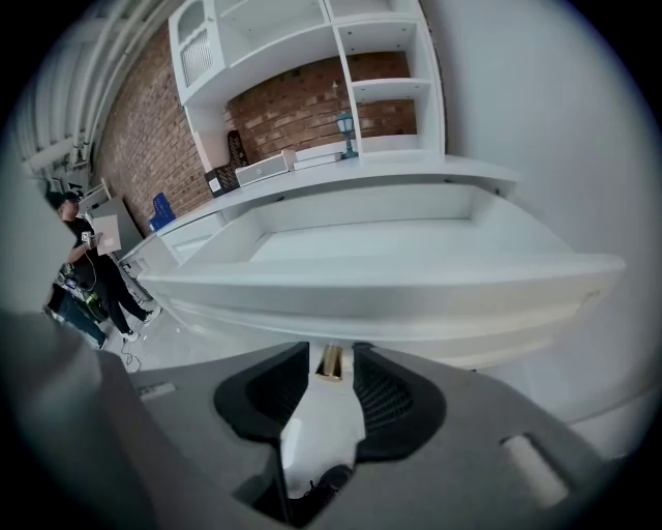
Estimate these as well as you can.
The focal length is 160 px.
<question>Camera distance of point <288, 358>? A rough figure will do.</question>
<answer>about 8 centimetres</answer>
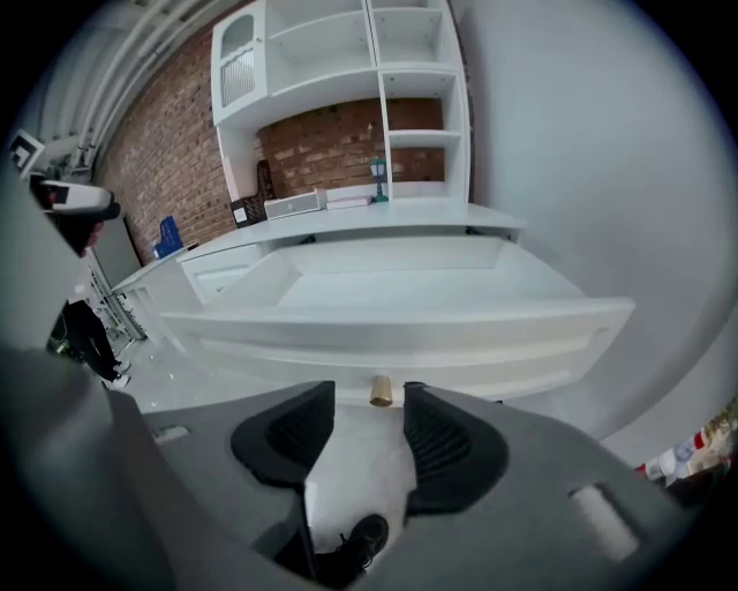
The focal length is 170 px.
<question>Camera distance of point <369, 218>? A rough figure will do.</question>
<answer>about 34 centimetres</answer>
